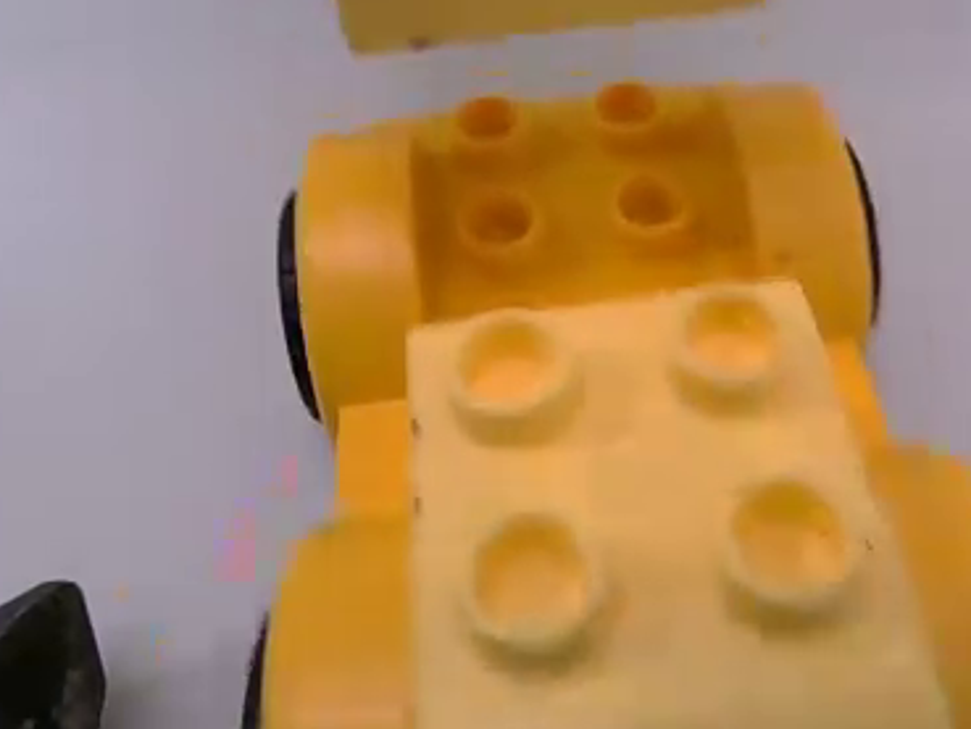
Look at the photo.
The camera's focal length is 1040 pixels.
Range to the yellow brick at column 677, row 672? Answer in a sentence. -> The yellow brick at column 677, row 672 sits 63 mm from the camera.
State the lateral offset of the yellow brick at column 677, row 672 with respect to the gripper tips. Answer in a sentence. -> The left-right offset of the yellow brick at column 677, row 672 with respect to the end effector is 4 mm right.
